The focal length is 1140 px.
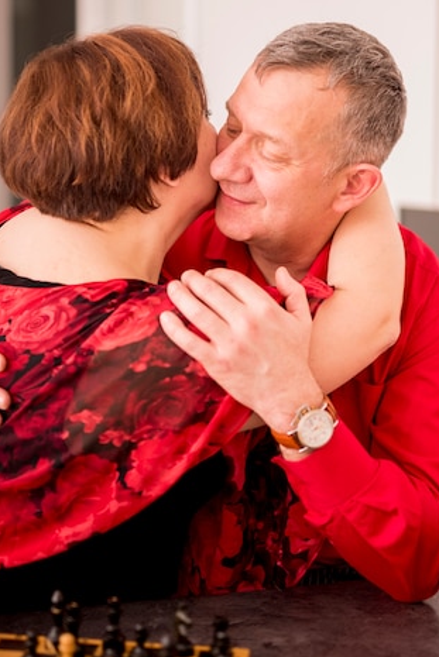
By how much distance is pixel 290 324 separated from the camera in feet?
4.48

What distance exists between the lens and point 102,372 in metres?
1.32

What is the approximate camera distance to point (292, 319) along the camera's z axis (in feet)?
4.51

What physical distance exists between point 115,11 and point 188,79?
4.78 m

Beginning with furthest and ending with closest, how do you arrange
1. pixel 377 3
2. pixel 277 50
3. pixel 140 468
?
1. pixel 377 3
2. pixel 277 50
3. pixel 140 468

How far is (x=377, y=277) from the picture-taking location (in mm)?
1573

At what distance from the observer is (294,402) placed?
53.2 inches

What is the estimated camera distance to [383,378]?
1682mm

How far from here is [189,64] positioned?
1.48m

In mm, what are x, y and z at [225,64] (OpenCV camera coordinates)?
(22, -1036, 4437)

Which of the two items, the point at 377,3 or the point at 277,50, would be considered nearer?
the point at 277,50

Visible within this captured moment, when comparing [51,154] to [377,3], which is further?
[377,3]

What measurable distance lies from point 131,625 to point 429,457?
495 mm

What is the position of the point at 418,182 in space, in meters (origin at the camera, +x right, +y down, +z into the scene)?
(0.75, -0.55, 4.29)

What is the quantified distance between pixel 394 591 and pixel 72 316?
519 mm

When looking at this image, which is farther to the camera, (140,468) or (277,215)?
(277,215)

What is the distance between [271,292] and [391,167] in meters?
2.99

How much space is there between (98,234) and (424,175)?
9.89 feet

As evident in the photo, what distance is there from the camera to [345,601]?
1388 mm

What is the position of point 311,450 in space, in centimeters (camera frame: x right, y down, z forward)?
(11, 15, 138)

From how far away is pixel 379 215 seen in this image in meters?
1.69

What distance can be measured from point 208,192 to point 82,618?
0.60 m

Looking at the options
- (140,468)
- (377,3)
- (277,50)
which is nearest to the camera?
(140,468)
